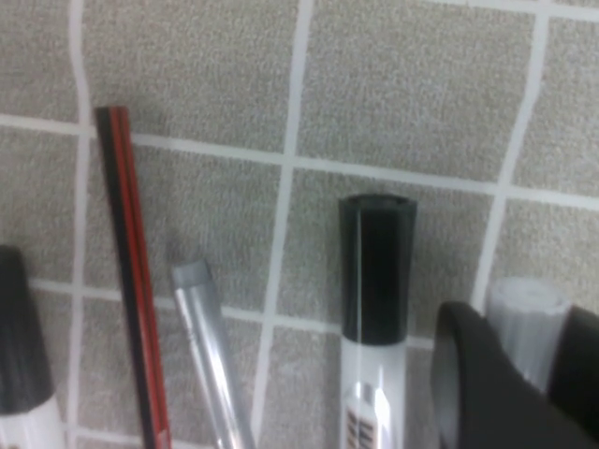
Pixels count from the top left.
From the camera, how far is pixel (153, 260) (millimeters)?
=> Around 140 millimeters
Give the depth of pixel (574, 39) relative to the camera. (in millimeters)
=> Around 119 millimeters
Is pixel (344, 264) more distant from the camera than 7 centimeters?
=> Yes
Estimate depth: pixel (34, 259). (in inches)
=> Around 5.6 inches
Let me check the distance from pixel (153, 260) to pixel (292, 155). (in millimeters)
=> Around 43 millimeters
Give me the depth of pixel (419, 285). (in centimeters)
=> Around 13.5 centimeters
